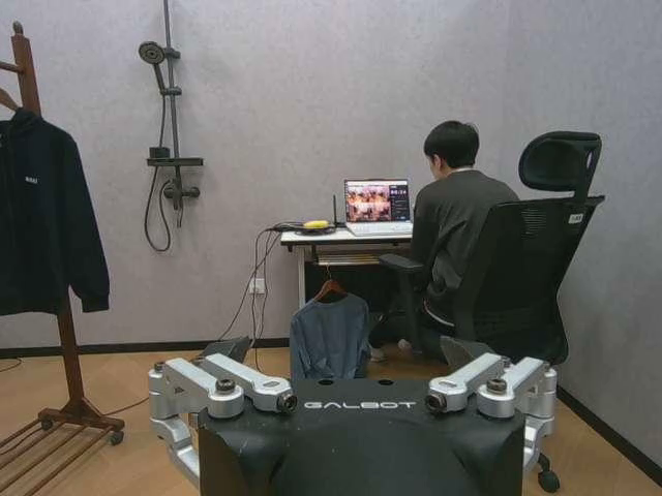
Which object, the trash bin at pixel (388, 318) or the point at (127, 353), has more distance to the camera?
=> I'd need a view that shows the trash bin, and this one doesn't.
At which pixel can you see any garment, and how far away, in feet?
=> (41, 217), 4.2 feet
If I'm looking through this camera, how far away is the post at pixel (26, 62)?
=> 4.5 feet
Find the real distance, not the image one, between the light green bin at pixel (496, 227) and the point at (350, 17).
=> I don't see any light green bin in this image.
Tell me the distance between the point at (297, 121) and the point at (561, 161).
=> 4.7 feet
